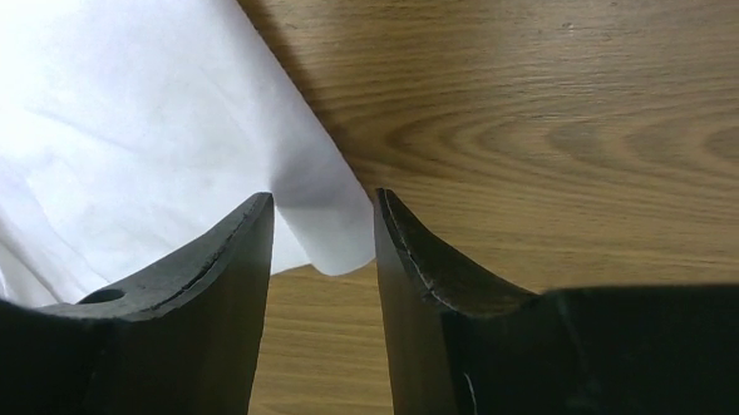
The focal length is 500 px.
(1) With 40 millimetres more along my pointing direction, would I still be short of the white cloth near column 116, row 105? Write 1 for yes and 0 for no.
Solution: 0
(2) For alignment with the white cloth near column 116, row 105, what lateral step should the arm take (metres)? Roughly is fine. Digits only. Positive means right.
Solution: -0.07
